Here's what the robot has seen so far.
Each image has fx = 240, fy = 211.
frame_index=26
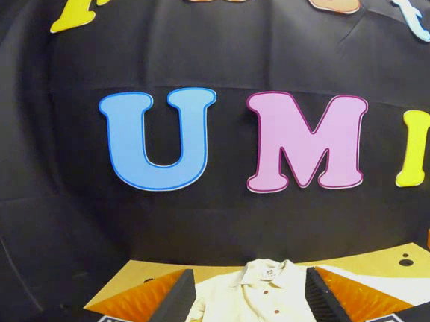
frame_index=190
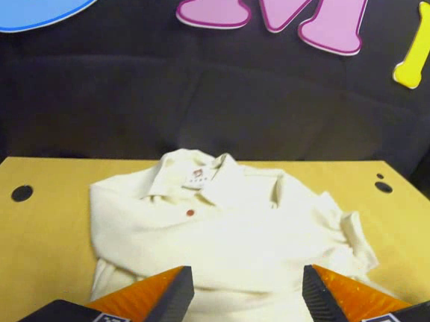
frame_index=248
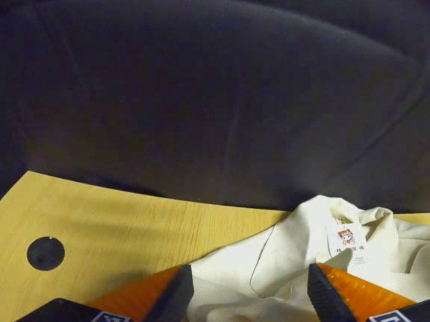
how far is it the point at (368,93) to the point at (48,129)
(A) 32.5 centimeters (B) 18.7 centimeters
A
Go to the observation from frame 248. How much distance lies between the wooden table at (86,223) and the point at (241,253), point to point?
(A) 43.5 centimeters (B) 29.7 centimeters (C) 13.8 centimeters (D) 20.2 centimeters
D
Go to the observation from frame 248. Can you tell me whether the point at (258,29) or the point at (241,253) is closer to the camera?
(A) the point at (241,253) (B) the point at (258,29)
B
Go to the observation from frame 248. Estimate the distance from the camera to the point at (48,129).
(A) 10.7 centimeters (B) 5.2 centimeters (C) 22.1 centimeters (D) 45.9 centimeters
C
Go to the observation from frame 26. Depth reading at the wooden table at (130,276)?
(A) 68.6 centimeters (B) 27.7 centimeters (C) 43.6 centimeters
A
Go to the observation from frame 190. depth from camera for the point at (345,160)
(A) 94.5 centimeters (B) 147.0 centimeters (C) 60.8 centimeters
C
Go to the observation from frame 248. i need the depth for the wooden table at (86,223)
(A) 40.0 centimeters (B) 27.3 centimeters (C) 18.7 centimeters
B
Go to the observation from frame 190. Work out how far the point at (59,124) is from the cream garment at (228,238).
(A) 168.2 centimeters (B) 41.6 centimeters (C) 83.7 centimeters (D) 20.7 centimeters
B
